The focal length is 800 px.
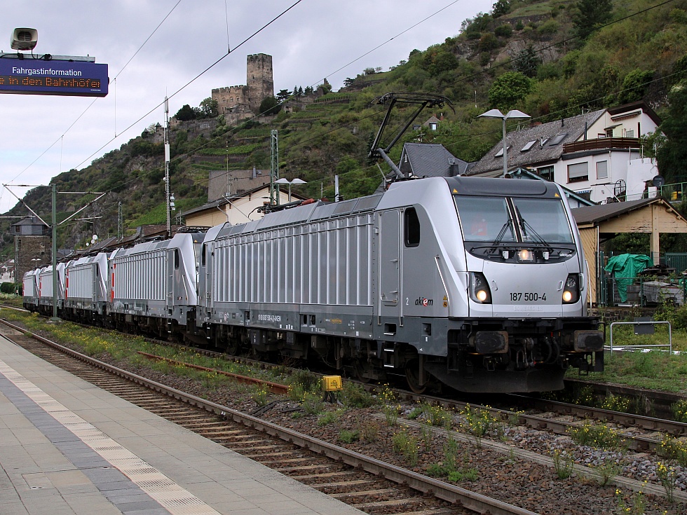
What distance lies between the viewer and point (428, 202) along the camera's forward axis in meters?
12.3

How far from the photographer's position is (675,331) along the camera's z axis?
22049 mm

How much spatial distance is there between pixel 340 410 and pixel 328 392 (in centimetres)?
123

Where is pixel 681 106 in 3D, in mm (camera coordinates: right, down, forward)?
(18147, -8103, 43317)

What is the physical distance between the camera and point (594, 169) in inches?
1992

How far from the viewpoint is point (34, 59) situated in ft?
38.2

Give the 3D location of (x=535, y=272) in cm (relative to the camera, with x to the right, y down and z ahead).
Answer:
(287, 23, 1201)

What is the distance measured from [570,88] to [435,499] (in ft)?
246

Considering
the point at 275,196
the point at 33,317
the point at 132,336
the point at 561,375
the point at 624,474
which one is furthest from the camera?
the point at 33,317

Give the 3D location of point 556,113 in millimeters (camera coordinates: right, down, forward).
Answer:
(19129, -12942, 72108)

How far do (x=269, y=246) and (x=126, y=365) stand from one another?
5545 mm

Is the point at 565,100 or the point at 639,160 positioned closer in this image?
the point at 639,160

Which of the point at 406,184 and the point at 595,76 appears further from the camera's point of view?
the point at 595,76

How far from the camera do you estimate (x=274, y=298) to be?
18518mm

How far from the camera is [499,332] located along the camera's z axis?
11.4 metres

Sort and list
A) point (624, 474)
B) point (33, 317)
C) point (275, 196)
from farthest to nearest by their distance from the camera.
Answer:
1. point (33, 317)
2. point (275, 196)
3. point (624, 474)

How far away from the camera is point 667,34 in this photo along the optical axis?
240 feet

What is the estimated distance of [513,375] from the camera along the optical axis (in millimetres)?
12187

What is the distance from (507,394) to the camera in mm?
13814

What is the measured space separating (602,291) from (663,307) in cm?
473

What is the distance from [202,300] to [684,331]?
13723 millimetres

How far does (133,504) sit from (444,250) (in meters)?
6.26

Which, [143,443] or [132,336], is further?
[132,336]
